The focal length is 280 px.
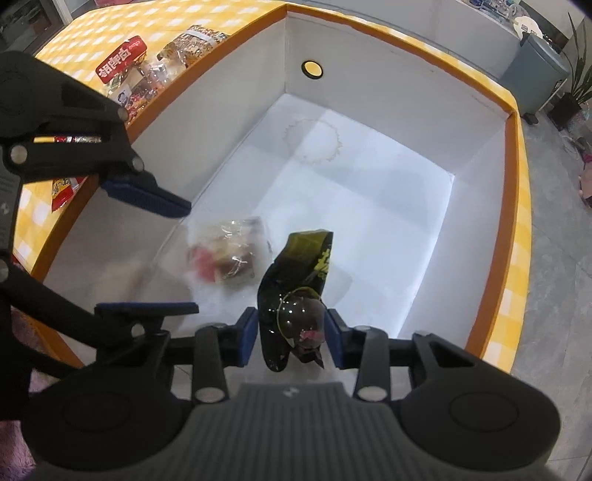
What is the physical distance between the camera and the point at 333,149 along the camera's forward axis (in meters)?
0.260

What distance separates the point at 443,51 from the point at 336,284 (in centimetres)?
145.0

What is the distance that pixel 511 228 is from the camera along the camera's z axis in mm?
125

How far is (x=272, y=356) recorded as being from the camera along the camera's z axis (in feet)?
0.503

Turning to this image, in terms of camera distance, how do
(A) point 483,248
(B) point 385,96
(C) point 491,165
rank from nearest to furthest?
(A) point 483,248, (C) point 491,165, (B) point 385,96

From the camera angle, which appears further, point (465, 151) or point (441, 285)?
point (465, 151)

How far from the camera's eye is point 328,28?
18.5cm

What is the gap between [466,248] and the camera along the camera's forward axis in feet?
0.562

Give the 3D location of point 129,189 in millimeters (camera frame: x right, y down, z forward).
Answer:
(-82, -31, 118)

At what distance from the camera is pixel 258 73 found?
20.5 centimetres

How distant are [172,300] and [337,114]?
0.249 metres

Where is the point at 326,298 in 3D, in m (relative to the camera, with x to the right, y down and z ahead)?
(0.027, 0.038, 0.224)

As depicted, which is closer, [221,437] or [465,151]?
[221,437]

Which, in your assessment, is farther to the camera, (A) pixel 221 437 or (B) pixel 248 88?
(B) pixel 248 88

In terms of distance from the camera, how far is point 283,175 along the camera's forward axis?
250 millimetres

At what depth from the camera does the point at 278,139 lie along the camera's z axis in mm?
261

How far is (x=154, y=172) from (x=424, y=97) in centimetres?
23.5

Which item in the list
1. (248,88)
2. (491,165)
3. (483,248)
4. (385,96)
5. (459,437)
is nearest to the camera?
(459,437)

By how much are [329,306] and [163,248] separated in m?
0.152

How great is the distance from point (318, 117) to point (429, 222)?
0.516ft

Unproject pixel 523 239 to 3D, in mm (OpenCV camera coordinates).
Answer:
(274, -14, 247)

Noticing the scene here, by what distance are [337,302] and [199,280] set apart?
11.6cm

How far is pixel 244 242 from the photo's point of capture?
22.6cm
